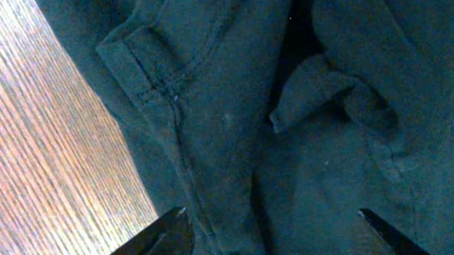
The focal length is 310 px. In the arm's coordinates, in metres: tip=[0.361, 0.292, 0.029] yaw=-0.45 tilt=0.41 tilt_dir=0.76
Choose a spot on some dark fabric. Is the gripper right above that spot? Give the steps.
Dark fabric: pixel (326, 78)
Going straight down, the gripper lands at: (258, 193)
Gap right in the picture ≈ 0.024 m
Gap up in the picture ≈ 0.046 m
Picture right, in the arm's axes = (cos(yaw), sin(yaw)) = (cos(-0.45), sin(-0.45)) = (0.900, -0.435)
Picture up, in the arm's axes = (-sin(yaw), cos(yaw)) = (0.435, 0.900)
Move = gap right × picture right + gap up × picture up = 0.024 × (0.900, -0.435) + 0.046 × (0.435, 0.900) = (0.042, 0.031) m
Goal = tip + move = (0.361, 0.292) + (0.042, 0.031) = (0.403, 0.323) m
Distance to move = √(0.042² + 0.031²) = 0.052 m
Lined up (within 0.02 m)? 0.052 ≥ 0.02, so no
